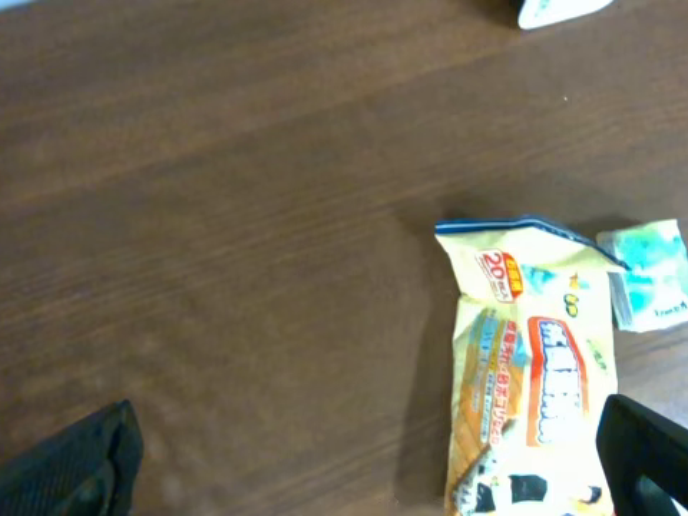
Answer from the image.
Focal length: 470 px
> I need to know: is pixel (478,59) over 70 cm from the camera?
no
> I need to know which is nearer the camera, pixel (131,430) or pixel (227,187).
pixel (131,430)
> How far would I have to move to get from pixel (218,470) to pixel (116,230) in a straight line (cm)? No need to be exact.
19
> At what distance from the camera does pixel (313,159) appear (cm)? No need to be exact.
36
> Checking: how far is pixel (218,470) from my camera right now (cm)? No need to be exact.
33
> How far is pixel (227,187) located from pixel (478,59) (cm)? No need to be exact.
22
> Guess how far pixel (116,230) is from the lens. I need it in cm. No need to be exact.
35
